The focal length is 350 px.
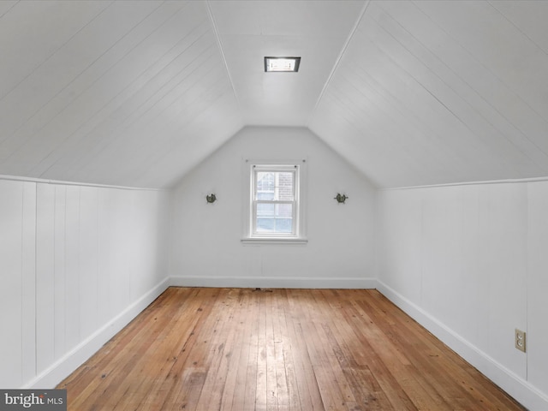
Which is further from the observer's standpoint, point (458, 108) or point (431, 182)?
point (431, 182)

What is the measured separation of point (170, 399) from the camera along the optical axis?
89.7 inches

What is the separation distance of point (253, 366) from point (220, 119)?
2.58 m

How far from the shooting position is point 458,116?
7.20 feet

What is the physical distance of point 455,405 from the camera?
87.9 inches

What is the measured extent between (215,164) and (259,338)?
2.75m

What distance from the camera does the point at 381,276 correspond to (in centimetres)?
504

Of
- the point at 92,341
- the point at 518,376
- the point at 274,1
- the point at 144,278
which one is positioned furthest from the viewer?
the point at 144,278

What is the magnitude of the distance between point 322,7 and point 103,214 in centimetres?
243

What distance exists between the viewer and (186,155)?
4.24 meters

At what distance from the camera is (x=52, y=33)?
1.37 m

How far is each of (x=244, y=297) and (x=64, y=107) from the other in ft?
11.3

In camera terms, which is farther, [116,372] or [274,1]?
[116,372]

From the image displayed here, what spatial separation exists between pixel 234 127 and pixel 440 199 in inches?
106

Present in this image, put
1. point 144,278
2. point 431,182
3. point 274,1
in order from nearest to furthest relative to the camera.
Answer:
point 274,1 → point 431,182 → point 144,278

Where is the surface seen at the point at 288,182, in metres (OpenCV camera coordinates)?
(0.23, -0.35, 5.42)

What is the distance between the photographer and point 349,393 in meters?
2.37

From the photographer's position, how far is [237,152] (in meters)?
5.23

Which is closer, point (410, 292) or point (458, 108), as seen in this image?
point (458, 108)

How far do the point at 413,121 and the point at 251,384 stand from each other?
2.24 metres

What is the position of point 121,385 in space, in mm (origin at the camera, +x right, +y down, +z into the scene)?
(-1054, 1242, 2445)

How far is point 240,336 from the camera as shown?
11.0 ft

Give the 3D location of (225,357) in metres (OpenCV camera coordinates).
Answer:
(-0.40, 1.25, 2.91)
